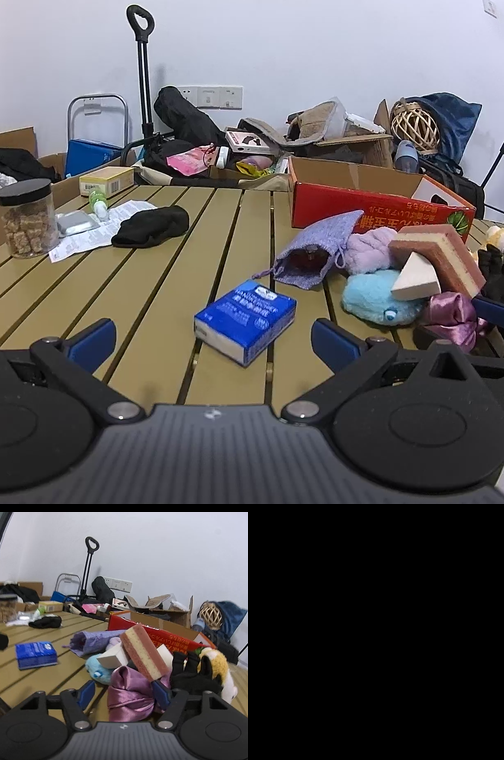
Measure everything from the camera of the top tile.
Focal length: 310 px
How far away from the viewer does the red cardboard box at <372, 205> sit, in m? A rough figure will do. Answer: about 0.42 m
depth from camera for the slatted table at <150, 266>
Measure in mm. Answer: about 364 mm
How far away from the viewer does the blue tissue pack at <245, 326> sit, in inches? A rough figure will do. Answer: about 9 in
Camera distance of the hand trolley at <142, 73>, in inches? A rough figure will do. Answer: about 34 in
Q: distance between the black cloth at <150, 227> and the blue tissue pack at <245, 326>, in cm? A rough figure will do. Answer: about 24 cm
